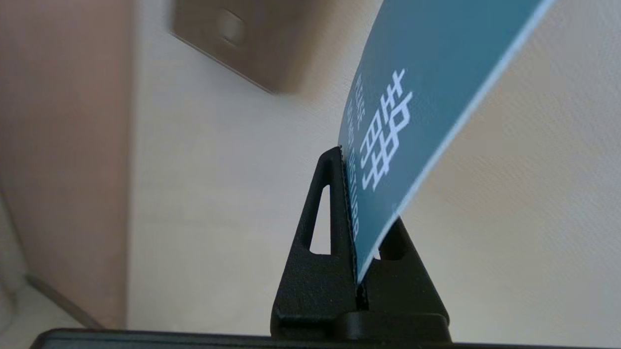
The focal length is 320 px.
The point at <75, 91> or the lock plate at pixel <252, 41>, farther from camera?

Between the point at <75, 91> and the lock plate at pixel <252, 41>, the object deeper in the scene is the point at <75, 91>.

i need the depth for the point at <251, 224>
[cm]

The point at <251, 224> has a depth from the camera of 26.6cm.

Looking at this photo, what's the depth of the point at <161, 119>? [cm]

The point at <161, 119> is at a depth of 24.6cm.

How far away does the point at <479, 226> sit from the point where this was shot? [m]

Seen from the camera, the point at <479, 226> lies at a depth of 0.186m.

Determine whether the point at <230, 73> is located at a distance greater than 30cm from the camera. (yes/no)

No.

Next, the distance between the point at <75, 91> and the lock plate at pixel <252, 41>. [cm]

Measured point to point, the point at <75, 91> and the lock plate at pixel <252, 41> are 26.8cm apart.

